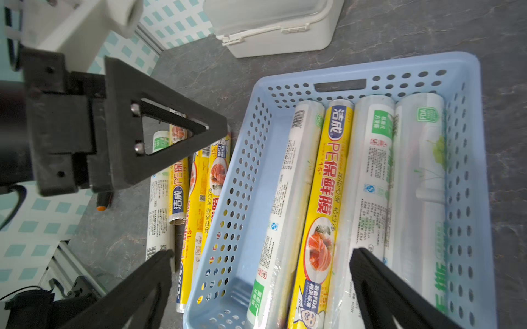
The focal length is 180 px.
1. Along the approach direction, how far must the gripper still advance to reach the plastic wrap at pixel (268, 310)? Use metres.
About 0.058 m
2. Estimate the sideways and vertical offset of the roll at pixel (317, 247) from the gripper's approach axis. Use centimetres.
Right by 6.9 cm, then down by 10.2 cm
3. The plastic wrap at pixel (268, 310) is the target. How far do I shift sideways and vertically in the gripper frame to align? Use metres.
Right by 0.009 m, then down by 0.157 m
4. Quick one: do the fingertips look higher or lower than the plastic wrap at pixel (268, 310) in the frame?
Higher
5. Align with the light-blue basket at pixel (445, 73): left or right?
Right
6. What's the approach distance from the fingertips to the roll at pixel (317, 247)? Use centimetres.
About 9.5 cm
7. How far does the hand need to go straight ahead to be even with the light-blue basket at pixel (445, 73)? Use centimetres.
About 15.7 cm
